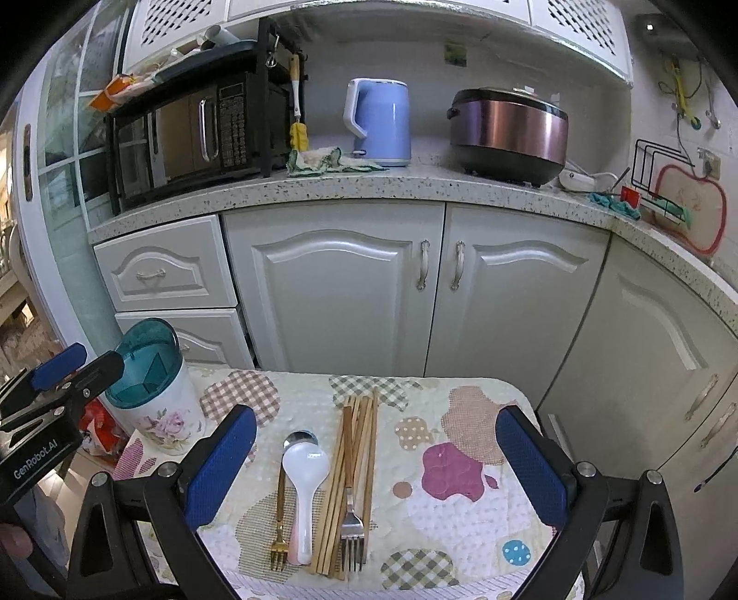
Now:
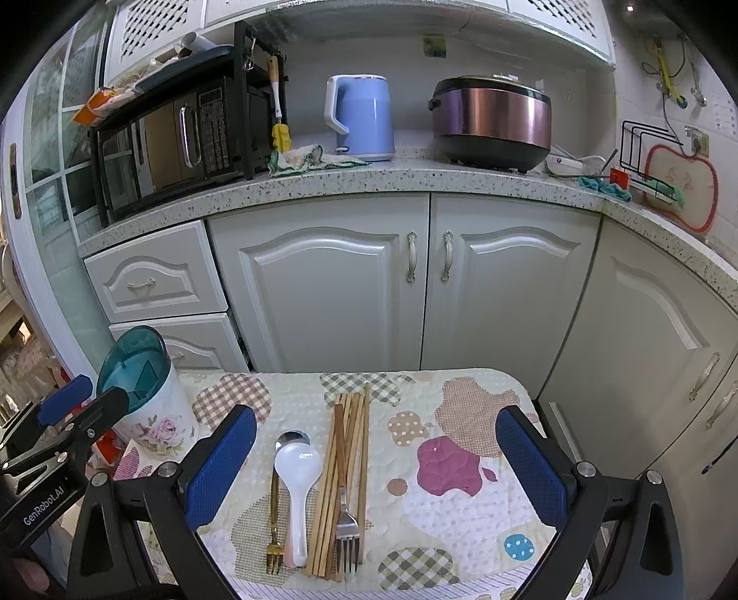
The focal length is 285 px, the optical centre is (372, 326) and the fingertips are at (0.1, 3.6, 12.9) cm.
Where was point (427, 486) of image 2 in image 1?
[431, 490]
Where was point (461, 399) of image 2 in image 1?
[467, 408]
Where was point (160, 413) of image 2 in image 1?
[169, 407]
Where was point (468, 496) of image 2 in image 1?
[470, 501]
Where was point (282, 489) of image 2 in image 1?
[289, 487]
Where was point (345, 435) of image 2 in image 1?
[353, 437]
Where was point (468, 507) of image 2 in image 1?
[470, 512]
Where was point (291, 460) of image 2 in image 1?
[299, 459]
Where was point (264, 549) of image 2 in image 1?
[269, 546]
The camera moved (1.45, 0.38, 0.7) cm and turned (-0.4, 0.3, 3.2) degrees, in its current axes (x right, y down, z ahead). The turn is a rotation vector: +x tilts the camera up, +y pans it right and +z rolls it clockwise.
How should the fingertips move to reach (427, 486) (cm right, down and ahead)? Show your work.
In image 1: (431, 490)
Lens distortion: too large to triangulate
Depth ≈ 26.4 cm
Right of the camera ≈ 5.8 cm
Down from the camera ≈ 16.9 cm
Offset = (right, down, depth) - fingertips = (5.8, 16.9, 26.4) - (0.1, 3.6, 12.9) = (5.7, 13.3, 13.5) cm
Between the fingers? no
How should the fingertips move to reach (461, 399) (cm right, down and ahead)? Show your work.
In image 1: (467, 408)
Lens distortion: small
Without the rotation = (467, 408) rotated by (0.4, -0.3, -3.2) degrees = (470, 400)
Shift in x = 470 - 461 = 9 px, too small to triangulate
Depth ≈ 35.7 cm
Right of the camera ≈ 11.9 cm
Down from the camera ≈ 9.7 cm
Offset = (right, down, depth) - fingertips = (11.9, 9.7, 35.7) - (0.1, 3.6, 12.9) = (11.8, 6.1, 22.8) cm
Between the fingers? no
